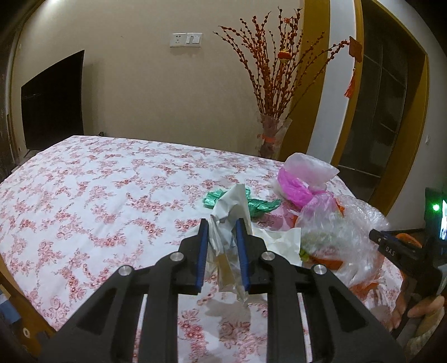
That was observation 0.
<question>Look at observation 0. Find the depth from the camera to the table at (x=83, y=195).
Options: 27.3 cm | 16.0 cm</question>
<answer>27.3 cm</answer>
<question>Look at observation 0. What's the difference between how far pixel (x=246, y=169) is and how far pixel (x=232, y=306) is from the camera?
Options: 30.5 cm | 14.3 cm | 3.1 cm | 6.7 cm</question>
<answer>30.5 cm</answer>
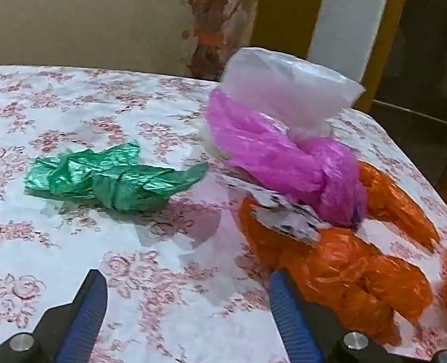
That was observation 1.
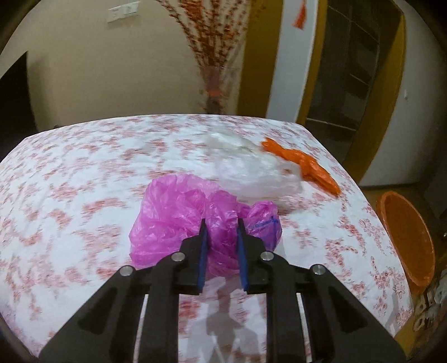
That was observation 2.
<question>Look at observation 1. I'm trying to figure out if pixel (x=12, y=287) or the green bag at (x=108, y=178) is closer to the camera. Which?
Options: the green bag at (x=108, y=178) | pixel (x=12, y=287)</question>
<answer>pixel (x=12, y=287)</answer>
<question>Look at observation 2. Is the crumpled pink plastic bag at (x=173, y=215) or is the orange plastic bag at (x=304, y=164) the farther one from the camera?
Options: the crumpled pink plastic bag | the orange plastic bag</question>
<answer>the orange plastic bag</answer>
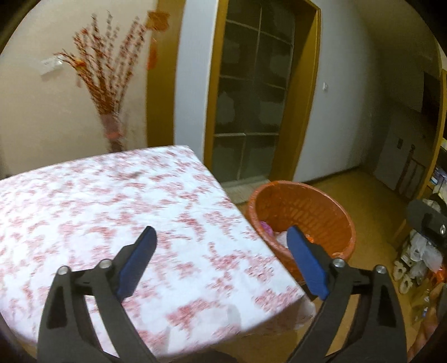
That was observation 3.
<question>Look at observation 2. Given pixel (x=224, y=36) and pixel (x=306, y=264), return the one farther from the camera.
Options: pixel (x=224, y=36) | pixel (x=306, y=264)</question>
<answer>pixel (x=224, y=36)</answer>
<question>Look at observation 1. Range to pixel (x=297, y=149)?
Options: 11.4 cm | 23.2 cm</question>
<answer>23.2 cm</answer>
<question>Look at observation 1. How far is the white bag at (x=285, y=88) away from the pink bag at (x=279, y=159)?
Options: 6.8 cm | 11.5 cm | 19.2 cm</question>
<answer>6.8 cm</answer>
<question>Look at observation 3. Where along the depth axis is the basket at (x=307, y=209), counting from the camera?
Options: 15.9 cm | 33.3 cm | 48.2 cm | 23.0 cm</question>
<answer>48.2 cm</answer>
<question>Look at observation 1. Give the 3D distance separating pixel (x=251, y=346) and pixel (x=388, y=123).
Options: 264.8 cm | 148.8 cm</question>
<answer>148.8 cm</answer>
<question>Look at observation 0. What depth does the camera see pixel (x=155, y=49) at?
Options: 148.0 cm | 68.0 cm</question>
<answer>68.0 cm</answer>
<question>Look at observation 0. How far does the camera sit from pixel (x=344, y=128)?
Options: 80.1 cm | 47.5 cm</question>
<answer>80.1 cm</answer>
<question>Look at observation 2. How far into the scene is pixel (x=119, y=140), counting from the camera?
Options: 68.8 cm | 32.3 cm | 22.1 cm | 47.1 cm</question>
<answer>32.3 cm</answer>
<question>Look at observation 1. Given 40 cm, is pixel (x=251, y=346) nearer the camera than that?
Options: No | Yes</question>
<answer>Yes</answer>
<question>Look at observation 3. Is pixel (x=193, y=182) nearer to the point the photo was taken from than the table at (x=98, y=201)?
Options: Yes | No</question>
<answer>No</answer>
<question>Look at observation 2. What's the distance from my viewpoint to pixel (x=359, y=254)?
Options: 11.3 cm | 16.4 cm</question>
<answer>16.4 cm</answer>
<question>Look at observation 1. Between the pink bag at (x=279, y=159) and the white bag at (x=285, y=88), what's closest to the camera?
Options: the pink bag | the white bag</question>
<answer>the pink bag</answer>
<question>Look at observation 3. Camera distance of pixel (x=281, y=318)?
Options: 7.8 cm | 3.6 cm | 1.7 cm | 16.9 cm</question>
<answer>16.9 cm</answer>
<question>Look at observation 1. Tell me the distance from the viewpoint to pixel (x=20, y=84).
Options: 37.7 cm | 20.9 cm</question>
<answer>37.7 cm</answer>
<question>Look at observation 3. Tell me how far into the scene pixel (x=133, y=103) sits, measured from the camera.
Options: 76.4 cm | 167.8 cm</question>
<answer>76.4 cm</answer>
